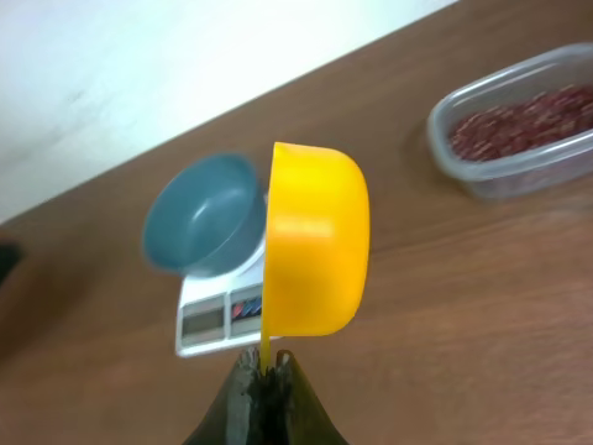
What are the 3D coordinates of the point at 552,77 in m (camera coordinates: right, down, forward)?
(0.249, -0.142, 0.403)

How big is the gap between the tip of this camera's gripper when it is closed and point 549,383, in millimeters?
310

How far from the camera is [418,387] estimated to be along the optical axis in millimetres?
355

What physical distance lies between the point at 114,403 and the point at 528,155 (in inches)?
21.26

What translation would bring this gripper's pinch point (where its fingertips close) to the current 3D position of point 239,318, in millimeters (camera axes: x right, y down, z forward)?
(-61, 76, 367)

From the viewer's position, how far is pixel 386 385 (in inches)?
14.48

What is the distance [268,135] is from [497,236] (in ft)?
1.306

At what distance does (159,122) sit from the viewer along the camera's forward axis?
31.49 inches

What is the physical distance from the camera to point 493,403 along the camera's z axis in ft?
1.063

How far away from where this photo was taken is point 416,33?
2.095 feet

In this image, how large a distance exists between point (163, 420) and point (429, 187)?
1.333ft

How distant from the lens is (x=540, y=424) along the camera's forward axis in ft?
0.998

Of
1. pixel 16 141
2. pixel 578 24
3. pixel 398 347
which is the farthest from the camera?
pixel 16 141

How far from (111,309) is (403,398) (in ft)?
1.508

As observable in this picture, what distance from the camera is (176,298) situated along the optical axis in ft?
1.823

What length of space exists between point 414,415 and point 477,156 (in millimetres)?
246

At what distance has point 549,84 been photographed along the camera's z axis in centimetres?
40.8

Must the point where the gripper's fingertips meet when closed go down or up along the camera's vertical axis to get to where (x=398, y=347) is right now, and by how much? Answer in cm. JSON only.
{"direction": "down", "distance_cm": 8.3}

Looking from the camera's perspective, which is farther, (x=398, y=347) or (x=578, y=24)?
(x=578, y=24)

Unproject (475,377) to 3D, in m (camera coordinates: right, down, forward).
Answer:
(0.147, 0.128, 0.340)

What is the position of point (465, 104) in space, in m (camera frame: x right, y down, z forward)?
(0.174, -0.122, 0.424)

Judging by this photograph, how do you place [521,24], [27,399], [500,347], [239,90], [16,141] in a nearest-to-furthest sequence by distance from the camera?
[500,347]
[521,24]
[27,399]
[239,90]
[16,141]

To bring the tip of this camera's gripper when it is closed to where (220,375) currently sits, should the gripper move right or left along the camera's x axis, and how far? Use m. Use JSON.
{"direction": "left", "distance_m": 0.081}

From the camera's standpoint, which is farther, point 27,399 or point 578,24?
point 27,399

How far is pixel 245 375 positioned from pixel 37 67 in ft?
2.723

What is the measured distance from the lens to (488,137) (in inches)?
16.08
